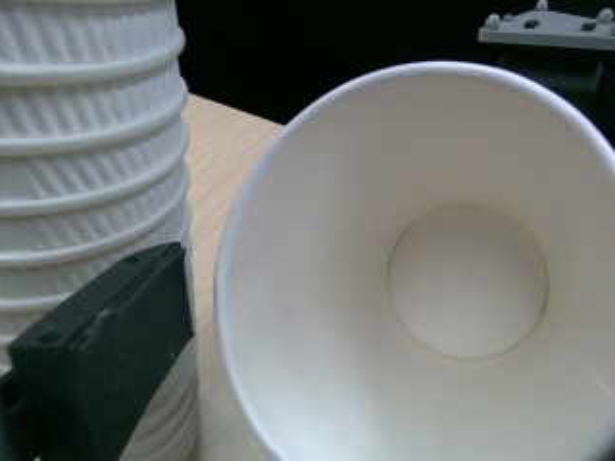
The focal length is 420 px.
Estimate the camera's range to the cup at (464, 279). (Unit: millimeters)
Roughly 108 mm from the viewpoint.

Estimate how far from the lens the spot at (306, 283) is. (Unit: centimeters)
The spot at (306, 283) sits about 9.8 cm away.

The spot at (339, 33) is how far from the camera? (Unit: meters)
I'd say 0.710 m.

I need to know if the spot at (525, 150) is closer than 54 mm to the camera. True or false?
False.

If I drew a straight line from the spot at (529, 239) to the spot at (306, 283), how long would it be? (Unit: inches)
About 2.2 in, straight-line.

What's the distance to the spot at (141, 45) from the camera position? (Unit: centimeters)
Its depth is about 9.9 cm.

